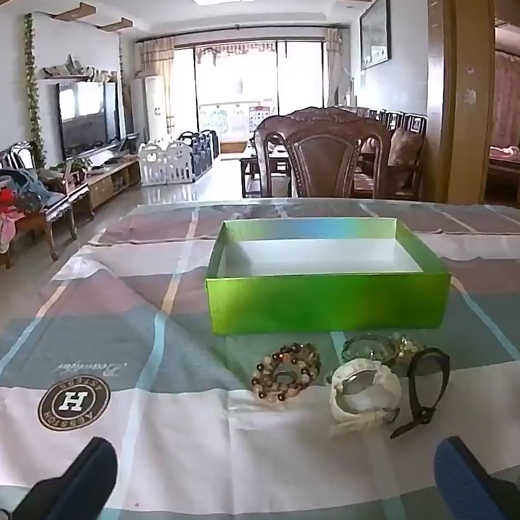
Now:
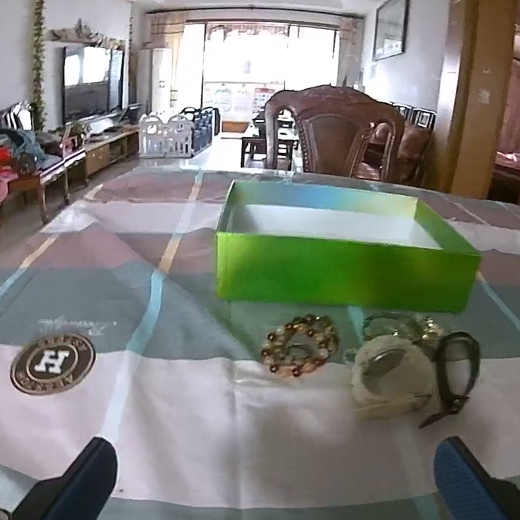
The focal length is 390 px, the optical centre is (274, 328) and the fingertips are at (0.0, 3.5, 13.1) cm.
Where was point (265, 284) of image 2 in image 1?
[254, 318]
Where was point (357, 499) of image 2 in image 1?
[333, 503]
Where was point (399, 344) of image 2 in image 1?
[368, 366]
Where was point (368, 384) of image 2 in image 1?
[342, 403]
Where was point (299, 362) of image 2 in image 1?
[284, 387]
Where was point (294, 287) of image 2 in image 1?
[281, 319]
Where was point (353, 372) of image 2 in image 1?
[330, 393]
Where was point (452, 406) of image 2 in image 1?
[421, 417]
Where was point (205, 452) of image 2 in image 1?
[205, 471]
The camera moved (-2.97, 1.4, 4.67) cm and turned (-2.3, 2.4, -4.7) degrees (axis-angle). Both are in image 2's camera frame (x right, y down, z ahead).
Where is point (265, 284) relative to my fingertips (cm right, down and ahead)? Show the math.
In image 1: (254, 318)
Lens distortion: small
With the camera's turn undone = (254, 318) rotated by (2.3, -2.4, 4.7) degrees = (239, 300)
Disparity in x = 239 - 265 = -26 px
Pixels from centre = 239 - 274 = -35 px
Depth = (focal length * move right - pixels from centre * move ahead) / disparity = (390 * (-2.97) - (-35) * 4.67) / (-26) = (-1158.3 - (-163.45)) / (-26) = -994.85 / (-26) = 38.3 cm
Right of the camera = (x - centre x) * depth / focal length = (265 - 274) * 38.3 / 390 = -0.9 cm
Down from the camera = (y - centre y) * depth / focal length = (284 - 328) * 38.3 / 390 = -4.3 cm
From the fingertips = (right, down, depth) - fingertips = (-0.9, -4.3, 38.3) - (0.0, 3.5, 13.1) = (-0.9, -7.8, 25.2) cm
Would the fingertips close on that exact spot? no
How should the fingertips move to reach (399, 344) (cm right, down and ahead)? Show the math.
In image 1: (368, 366)
Lens distortion: small
With the camera's turn undone = (368, 366) rotated by (2.3, -2.4, 4.7) degrees = (348, 357)
Disparity in x = 348 - 399 = -51 px
Pixels from centre = 348 - 274 = 74 px
Depth = (focal length * move right - pixels from centre * move ahead) / disparity = (390 * (-2.97) - 74 * 4.67) / (-51) = (-1158.3 - 345.58) / (-51) = -1503.88 / (-51) = 29.5 cm
Right of the camera: about 9.8 cm
Down from the camera: about 1.3 cm
From the fingertips = (right, down, depth) - fingertips = (9.8, 1.3, 29.5) - (0.0, 3.5, 13.1) = (9.8, -2.2, 16.4) cm
Would the fingertips close on that exact spot? no
